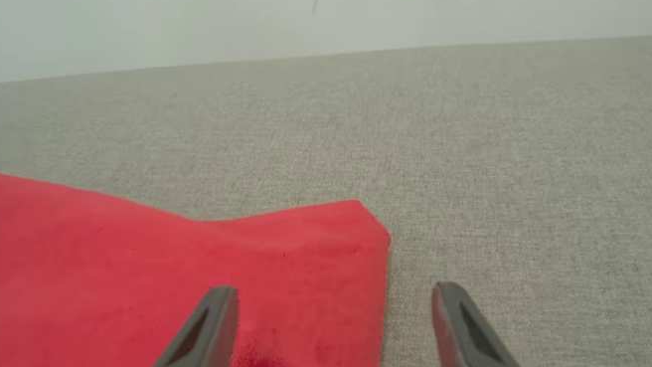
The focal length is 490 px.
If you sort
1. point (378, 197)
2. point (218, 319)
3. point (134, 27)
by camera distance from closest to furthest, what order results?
point (218, 319)
point (378, 197)
point (134, 27)

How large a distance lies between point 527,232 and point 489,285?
0.033m

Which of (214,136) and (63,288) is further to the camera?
(214,136)

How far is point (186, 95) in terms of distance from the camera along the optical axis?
356 millimetres

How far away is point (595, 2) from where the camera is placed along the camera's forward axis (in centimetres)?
50.4

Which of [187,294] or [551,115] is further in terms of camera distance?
[551,115]

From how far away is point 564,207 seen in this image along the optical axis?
198 mm

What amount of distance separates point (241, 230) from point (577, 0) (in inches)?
18.33

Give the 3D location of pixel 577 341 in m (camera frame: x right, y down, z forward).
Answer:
(0.082, 0.050, 0.148)

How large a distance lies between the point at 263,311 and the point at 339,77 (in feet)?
0.752

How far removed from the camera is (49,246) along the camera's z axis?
18.6 centimetres

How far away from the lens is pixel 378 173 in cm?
23.6

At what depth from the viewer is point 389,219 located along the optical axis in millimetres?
208

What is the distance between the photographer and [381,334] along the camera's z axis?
156 millimetres

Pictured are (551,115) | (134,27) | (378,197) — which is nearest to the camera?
(378,197)

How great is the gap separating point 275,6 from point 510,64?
1.043 ft

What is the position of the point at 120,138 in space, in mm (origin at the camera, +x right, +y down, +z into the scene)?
(-121, -25, 308)

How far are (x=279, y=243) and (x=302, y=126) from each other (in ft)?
0.404

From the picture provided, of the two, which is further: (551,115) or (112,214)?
(551,115)

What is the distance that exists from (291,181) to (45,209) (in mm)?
103

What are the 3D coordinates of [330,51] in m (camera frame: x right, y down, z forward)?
(0.007, -0.143, 0.583)

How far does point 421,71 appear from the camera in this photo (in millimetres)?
338

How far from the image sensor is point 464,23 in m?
0.540
